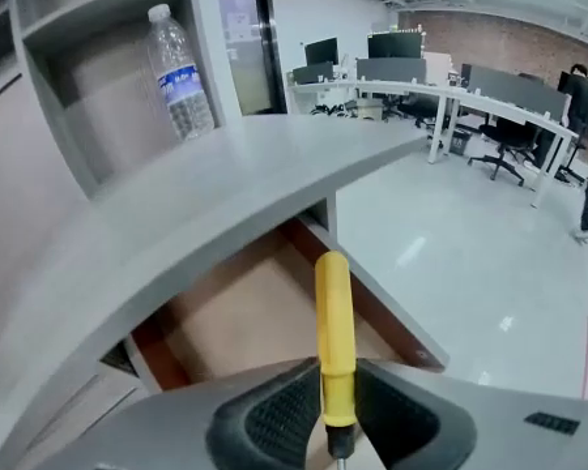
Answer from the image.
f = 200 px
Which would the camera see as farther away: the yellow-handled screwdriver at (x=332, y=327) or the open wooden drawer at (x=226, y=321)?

Looks like the open wooden drawer.

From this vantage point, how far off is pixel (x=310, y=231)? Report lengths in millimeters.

192mm, roughly.

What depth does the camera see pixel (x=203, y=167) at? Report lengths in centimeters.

16cm, roughly.

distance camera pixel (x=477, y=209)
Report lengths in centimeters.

About 113cm from the camera.

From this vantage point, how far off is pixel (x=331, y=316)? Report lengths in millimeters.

Roughly 98mm from the viewpoint.

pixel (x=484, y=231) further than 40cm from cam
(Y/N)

Y

